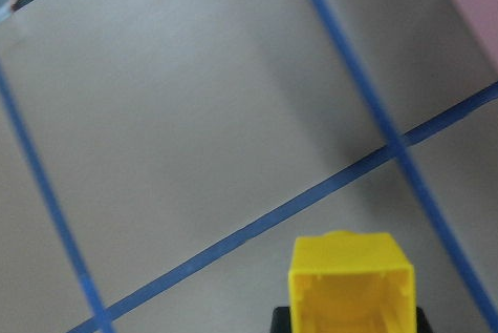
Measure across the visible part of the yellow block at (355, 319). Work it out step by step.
True size ~ 3.2 cm
Opposite edges: (291, 319), (415, 319)
Size in the image = 415 - 291 = 124 px
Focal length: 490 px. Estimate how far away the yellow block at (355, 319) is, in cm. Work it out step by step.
Depth = focal length * true size / size in the image = 490 * 3.2 / 124 = 12.6 cm
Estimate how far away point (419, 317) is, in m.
0.140
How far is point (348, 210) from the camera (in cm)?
33.5
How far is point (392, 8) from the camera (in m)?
0.341
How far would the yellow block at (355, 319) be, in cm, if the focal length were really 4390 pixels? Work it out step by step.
Depth = focal length * true size / size in the image = 4390 * 3.2 / 124 = 113.3 cm
